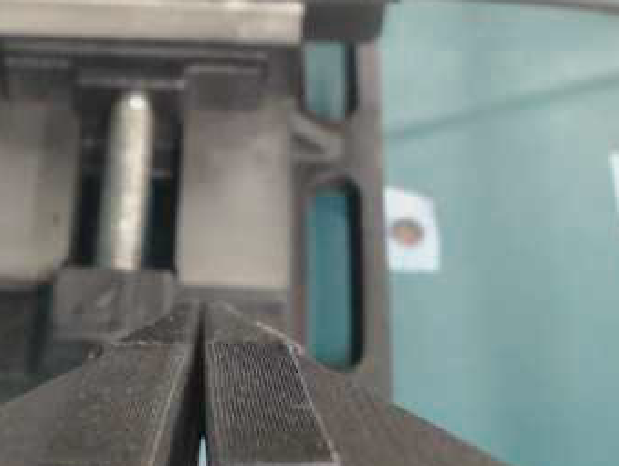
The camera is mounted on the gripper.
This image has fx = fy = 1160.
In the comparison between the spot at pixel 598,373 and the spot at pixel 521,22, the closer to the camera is the spot at pixel 598,373.
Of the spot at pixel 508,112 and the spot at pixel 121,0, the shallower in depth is the spot at pixel 121,0.
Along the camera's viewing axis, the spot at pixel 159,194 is 365 mm out.
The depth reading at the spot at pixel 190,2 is 342 mm.
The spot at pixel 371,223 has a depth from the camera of 365 mm.
